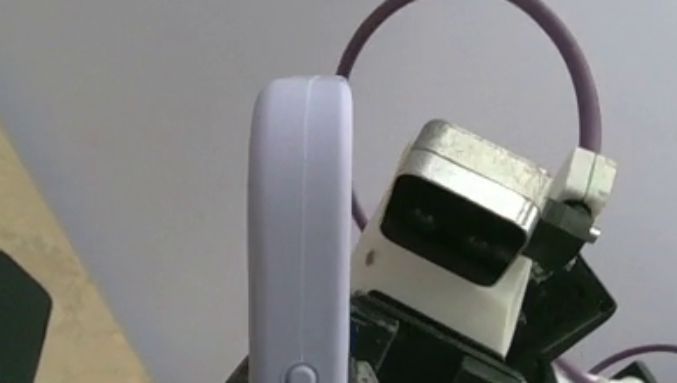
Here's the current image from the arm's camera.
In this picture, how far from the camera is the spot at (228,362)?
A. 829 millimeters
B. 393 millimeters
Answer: A.
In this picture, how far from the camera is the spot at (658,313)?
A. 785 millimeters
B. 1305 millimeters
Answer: A.
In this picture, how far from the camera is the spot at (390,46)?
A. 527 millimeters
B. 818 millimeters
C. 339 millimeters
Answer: B.
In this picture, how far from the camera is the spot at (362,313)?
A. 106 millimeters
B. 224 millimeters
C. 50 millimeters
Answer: B.
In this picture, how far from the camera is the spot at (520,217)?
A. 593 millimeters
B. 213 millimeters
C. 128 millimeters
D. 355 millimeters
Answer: B.
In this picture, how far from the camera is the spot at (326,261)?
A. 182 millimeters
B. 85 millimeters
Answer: B.
